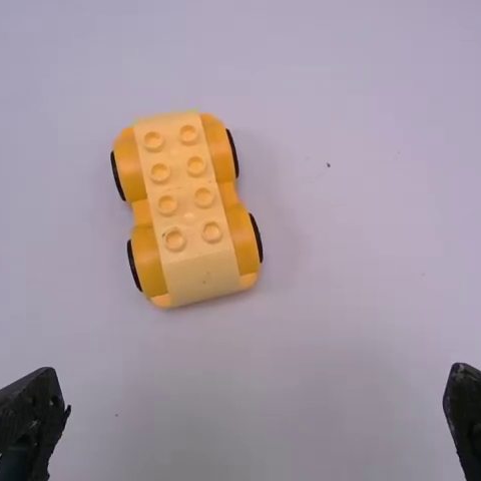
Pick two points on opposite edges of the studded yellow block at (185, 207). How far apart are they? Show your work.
Real span: about 8.6 cm
Opposite edges: (165, 116), (205, 298)
Span in the image = sqrt((205 - 165)^2 + (298 - 116)^2) = 186 px
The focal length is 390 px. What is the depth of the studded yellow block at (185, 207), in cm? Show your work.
Depth = focal length * real span / span in the image = 390 * 8.6 / 186 = 18.0 cm
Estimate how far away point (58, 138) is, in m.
0.216
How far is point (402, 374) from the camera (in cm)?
19.6
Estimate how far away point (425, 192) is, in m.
0.225
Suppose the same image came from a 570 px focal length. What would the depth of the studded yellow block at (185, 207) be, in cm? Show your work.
Depth = focal length * real span / span in the image = 570 * 8.6 / 186 = 26.4 cm
